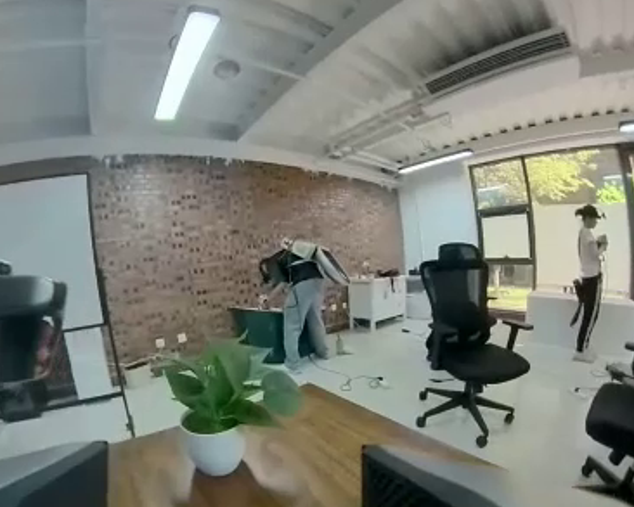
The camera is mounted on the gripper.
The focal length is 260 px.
<question>Locate a potted flower with one point.</question>
<answer>(227,395)</answer>
<question>From the camera, how far is the point at (255,284)? Roughly is fine.</question>
<answer>about 3.2 m</answer>
